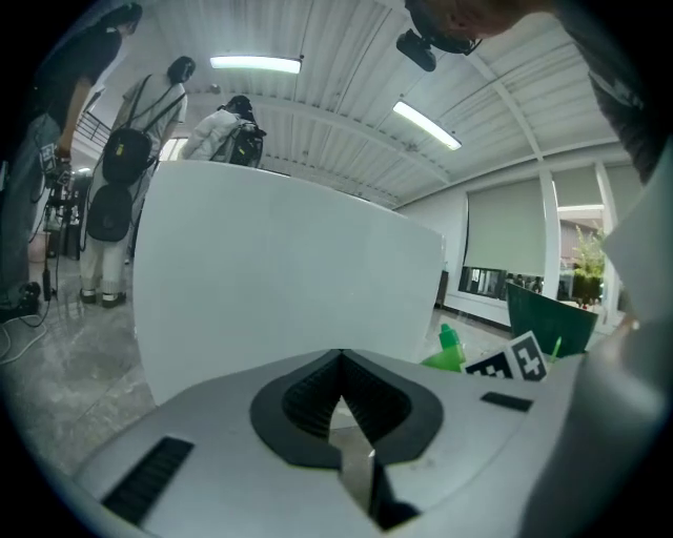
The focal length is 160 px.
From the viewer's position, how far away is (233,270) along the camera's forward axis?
25.5 cm

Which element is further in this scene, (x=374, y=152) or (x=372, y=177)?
(x=372, y=177)

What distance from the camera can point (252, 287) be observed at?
269mm

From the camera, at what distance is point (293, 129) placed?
2600mm

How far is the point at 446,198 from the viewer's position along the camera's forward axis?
321.9 centimetres

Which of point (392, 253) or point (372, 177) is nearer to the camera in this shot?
point (392, 253)

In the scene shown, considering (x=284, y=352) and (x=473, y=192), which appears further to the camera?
(x=473, y=192)

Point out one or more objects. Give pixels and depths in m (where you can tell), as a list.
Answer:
- tub wall [273,284]: 0.280 m
- dark green bin [547,316]

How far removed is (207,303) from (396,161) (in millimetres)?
4001

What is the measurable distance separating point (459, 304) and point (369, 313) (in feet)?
10.606

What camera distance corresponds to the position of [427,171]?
9.964 ft

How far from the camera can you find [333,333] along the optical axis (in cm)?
32.5

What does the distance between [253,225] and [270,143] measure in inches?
170.44

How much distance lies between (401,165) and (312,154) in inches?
83.80

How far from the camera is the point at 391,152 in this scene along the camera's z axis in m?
2.808

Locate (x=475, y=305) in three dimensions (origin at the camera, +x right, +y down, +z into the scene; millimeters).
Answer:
(2439, 665, 2285)

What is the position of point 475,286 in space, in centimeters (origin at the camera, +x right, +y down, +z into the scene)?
(260.9, 34.9, 247.7)

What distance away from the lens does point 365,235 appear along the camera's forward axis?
0.315 m
